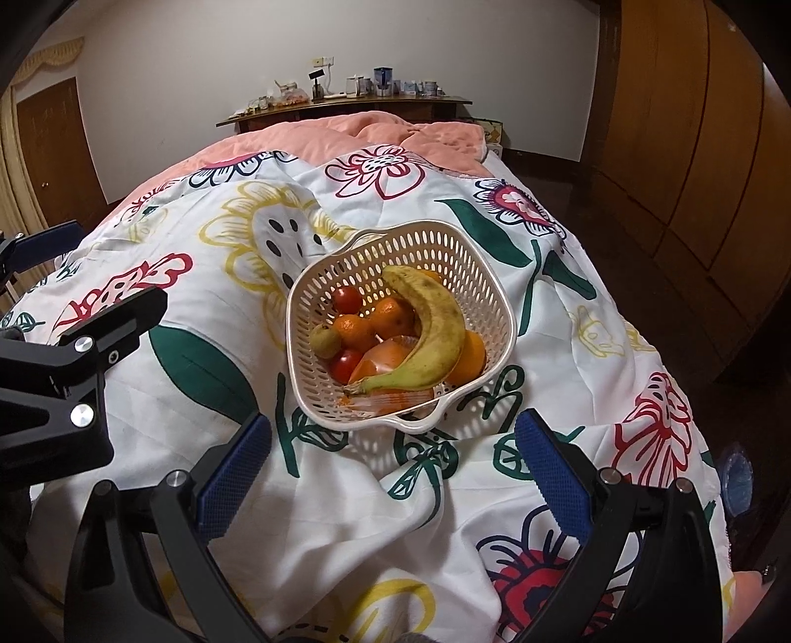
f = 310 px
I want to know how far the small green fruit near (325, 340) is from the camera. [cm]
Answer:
Looks like 24.6 centimetres.
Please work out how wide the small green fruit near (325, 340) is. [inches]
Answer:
Best guess: 1.1 inches.
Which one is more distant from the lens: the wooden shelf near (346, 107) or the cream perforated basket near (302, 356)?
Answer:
The wooden shelf, I'd say.
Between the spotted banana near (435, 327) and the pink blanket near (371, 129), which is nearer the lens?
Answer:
It looks like the spotted banana is nearer.
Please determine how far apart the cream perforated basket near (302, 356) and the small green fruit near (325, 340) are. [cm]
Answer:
2.4 centimetres or so.
